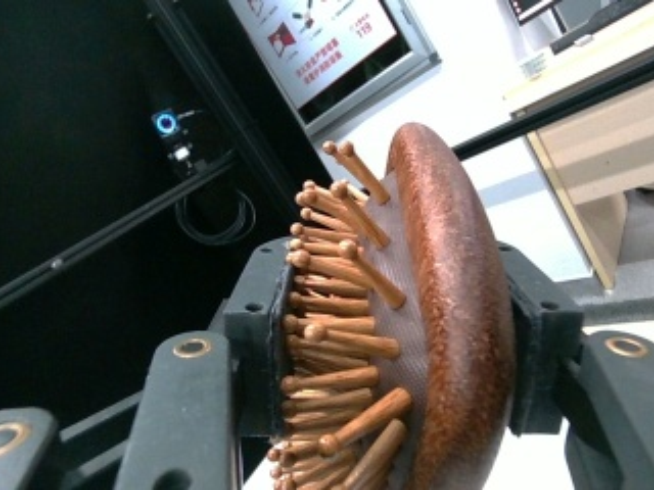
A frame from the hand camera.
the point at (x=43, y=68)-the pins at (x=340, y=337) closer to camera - the pins at (x=340, y=337)
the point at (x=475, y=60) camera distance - 1.248 m
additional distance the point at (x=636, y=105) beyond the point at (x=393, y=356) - 1.037 m
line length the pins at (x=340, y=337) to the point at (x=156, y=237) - 1.429 m
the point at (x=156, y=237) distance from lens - 1.411 m
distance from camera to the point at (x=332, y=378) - 0.087 m
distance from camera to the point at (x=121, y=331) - 1.293 m
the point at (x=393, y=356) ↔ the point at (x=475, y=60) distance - 1.351 m
